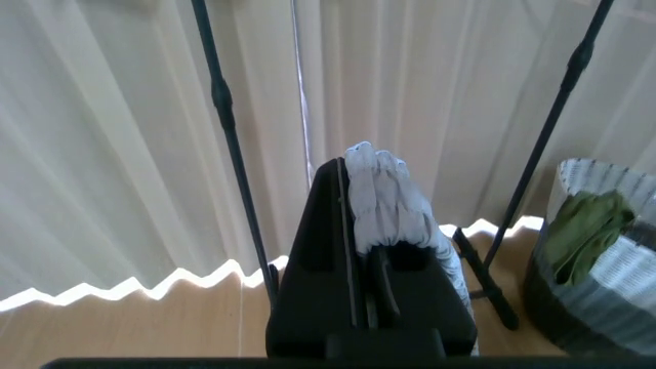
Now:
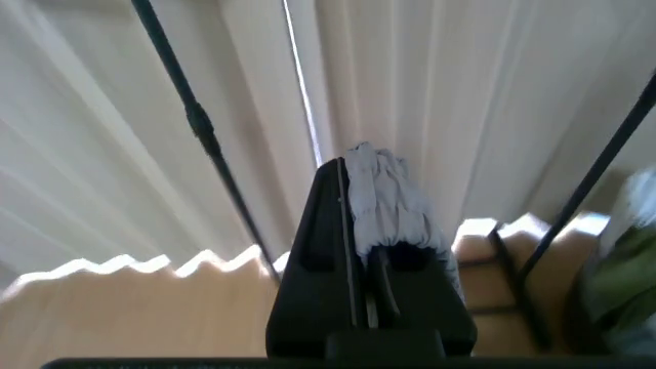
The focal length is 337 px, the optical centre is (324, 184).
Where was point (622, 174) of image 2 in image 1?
[552, 169]
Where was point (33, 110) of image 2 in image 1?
[33, 104]
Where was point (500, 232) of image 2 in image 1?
[464, 232]
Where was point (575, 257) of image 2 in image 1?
[525, 249]
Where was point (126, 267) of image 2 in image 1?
[89, 295]
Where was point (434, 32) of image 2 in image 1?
[405, 42]
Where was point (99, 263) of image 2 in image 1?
[57, 294]
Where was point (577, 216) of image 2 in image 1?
[522, 213]
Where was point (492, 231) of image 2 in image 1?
[455, 233]
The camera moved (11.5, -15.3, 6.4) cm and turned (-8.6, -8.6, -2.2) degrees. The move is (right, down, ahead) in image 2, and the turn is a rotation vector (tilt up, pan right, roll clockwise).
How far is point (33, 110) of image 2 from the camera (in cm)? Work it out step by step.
In image 1: (33, 104)
Lens distortion: small
With the camera's turn undone = (33, 104) rotated by (8.6, 8.6, 2.2) degrees = (105, 50)
Disparity in x = 105 − 33 = 72 px
Pixels from centre = 105 − 324 = -219 px
Depth = (focal length × move right − pixels from centre × move ahead) / disparity = (337 × 11.5 − (-219) × 6.4) / 72 = (3875.5 − (-1401.6)) / 72 = 5277.1 / 72 = 73.3 cm
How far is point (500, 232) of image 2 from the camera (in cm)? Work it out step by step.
In image 1: (464, 232)
Lens distortion: small
With the camera's turn undone = (464, 232) rotated by (8.6, 8.6, 2.2) degrees = (525, 189)
Disparity in y = 189 − 232 = -43 px
Pixels from centre = 189 − 184 = 5 px
Depth = (focal length × move down − pixels from centre × move ahead) / disparity = (337 × (-15.3) − 5 × 6.4) / (-43) = (-5156.1 − 32) / (-43) = -5188.1 / (-43) = 120.7 cm
